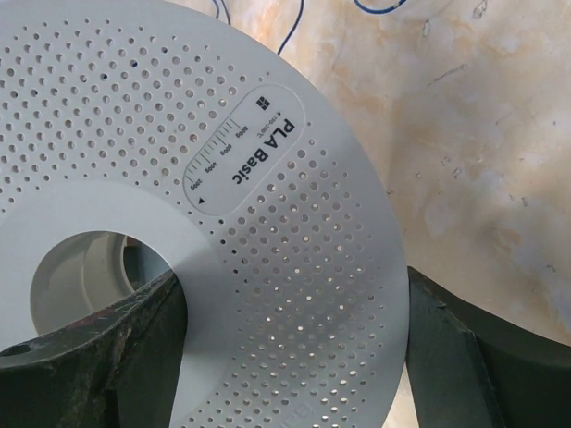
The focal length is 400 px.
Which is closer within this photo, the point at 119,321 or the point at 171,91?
the point at 119,321

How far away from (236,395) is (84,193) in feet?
0.265

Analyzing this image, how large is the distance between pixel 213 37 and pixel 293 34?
0.141 metres

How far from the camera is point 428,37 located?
15.4cm

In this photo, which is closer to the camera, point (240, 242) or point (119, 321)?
point (119, 321)

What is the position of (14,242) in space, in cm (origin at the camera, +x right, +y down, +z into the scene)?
(-8.7, 0.9, 13.3)

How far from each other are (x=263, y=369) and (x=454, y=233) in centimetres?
8.7

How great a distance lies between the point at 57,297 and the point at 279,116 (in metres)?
0.101

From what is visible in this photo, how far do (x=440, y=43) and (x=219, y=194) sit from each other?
0.102m

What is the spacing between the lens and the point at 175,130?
12.3 centimetres

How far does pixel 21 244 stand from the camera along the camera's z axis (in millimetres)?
133

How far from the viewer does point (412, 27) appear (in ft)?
0.527

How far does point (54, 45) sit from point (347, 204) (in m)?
0.101

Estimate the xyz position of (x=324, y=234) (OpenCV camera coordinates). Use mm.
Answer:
(12, 6, 122)

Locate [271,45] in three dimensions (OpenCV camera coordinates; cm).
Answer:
(-0.9, -11.4, 27.2)

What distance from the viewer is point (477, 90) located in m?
0.137

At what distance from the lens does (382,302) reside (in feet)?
0.398

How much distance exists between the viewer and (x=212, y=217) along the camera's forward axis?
0.411ft

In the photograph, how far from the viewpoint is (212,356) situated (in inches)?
5.16

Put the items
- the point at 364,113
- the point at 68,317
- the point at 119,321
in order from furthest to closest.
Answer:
the point at 364,113 → the point at 68,317 → the point at 119,321

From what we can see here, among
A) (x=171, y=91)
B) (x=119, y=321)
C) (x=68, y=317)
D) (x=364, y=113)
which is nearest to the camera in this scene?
(x=119, y=321)

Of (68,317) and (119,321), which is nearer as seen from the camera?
(119,321)

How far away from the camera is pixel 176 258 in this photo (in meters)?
0.129
